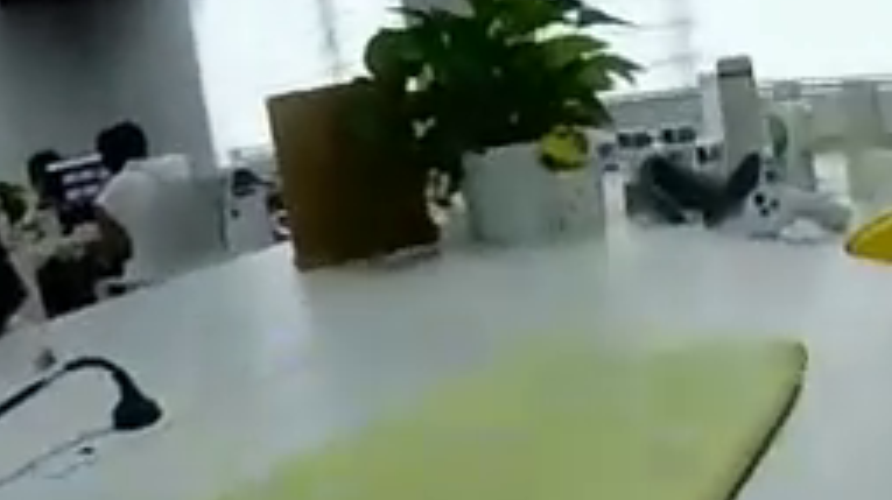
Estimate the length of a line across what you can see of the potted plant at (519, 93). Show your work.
Real span ≈ 31.7 cm
Opposite edges: (447, 8), (596, 185)
Span in the image = √((596 − 447)² + (185 − 8)²) = 231 px
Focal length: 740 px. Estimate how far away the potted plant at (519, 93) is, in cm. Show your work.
Depth = focal length × real span / span in the image = 740 × 31.7 / 231 = 101.5 cm
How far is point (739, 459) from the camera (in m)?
0.307
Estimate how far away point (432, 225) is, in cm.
109.8
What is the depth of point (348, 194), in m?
1.050
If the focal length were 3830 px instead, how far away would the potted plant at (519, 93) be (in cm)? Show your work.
Depth = focal length × real span / span in the image = 3830 × 31.7 / 231 = 525.6 cm
